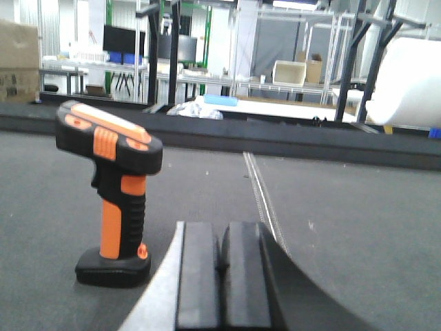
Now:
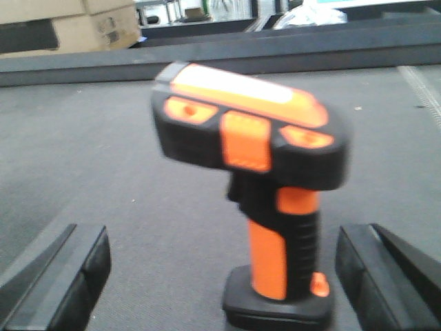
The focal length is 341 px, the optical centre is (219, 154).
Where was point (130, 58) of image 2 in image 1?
[25, 112]
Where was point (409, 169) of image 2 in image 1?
[226, 208]
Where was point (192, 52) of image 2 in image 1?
hidden
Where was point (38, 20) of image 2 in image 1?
out of view
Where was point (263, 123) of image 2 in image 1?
[114, 134]
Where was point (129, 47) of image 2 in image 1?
[26, 103]
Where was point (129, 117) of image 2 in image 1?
[15, 159]
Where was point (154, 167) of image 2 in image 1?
[34, 195]
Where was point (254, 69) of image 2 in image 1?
hidden
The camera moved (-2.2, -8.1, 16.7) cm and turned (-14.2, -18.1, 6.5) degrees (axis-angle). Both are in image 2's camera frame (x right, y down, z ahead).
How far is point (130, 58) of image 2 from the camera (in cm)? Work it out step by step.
Match in image 1: (25, 112)
Lens distortion: small
Corrected for the turn = (25, 112) rotated by (14.2, 18.1, -6.5) degrees = (136, 47)
Shift in y = 47 - 58 = -11 px
Pixels from centre = 47 - 154 = -107 px
Depth = (focal length · move down - pixels from centre · move ahead) / shift = (341 · (-8.1) - (-107) · 16.7) / (-11) = (-2762.1 - (-1786.9)) / (-11) = -975.2 / (-11) = 88.7 cm
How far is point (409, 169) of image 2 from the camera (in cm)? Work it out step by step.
Match in image 1: (226, 208)
Lens distortion: small
Corrected for the turn = (226, 208) rotated by (14.2, 18.1, -6.5) degrees = (340, 115)
Shift in x = 340 - 409 = -69 px
Pixels from centre = 340 - 219 = 121 px
Depth = (focal length · move right - pixels from centre · move ahead) / shift = (341 · (-2.2) - 121 · 16.7) / (-69) = (-750.2 - 2020.7) / (-69) = -2770.9 / (-69) = 40.2 cm
